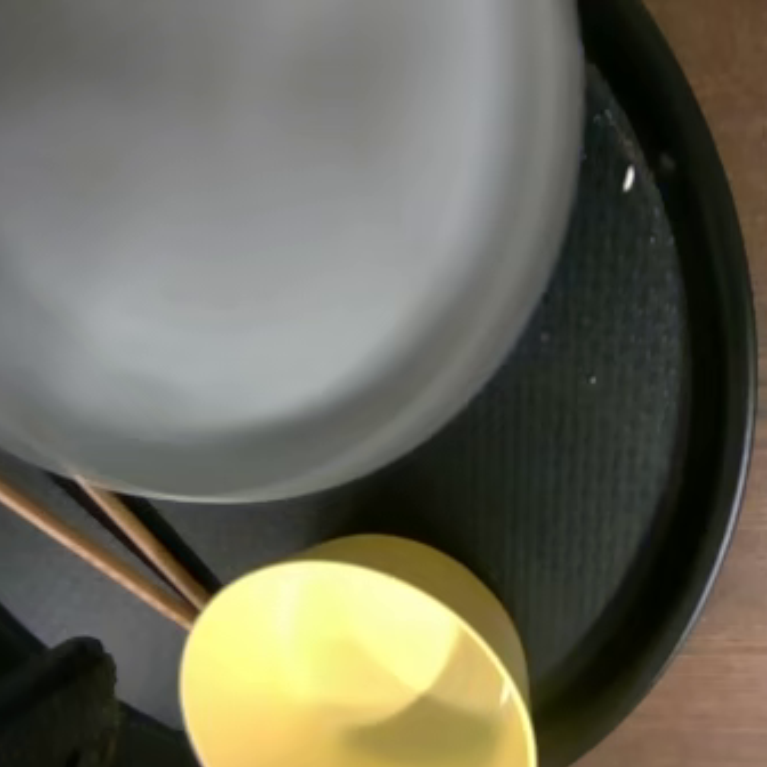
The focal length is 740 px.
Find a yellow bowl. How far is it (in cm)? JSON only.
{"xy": [354, 676], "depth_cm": 27.3}
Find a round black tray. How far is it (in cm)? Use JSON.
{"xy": [571, 489], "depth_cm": 24.1}
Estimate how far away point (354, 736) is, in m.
0.268
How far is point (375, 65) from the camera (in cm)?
20.3
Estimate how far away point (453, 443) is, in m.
0.248
